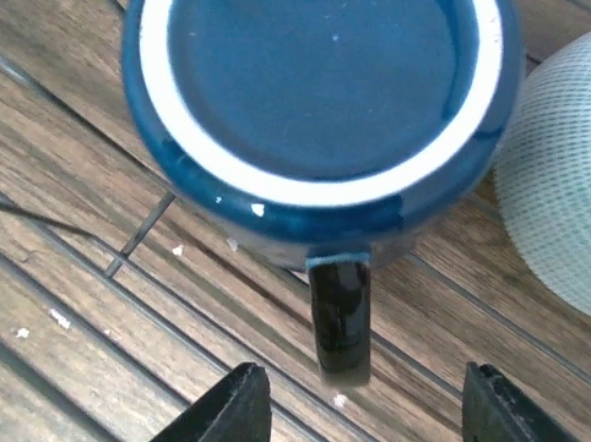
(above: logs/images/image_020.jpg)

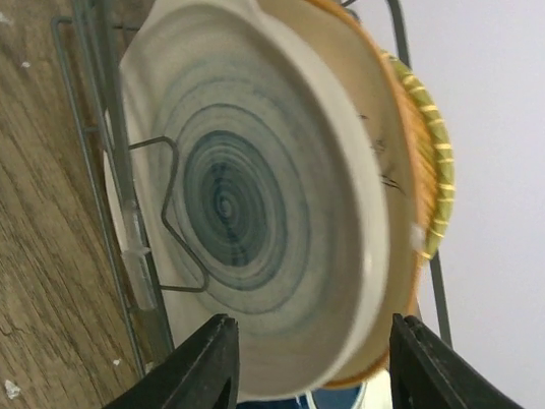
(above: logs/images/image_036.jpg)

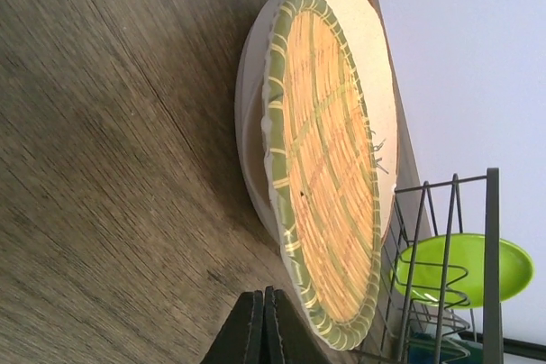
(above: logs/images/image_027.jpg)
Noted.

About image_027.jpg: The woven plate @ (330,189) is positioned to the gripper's right.
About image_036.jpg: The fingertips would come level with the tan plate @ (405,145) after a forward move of 0.069 meters.
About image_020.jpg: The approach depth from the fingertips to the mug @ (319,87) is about 0.020 meters.
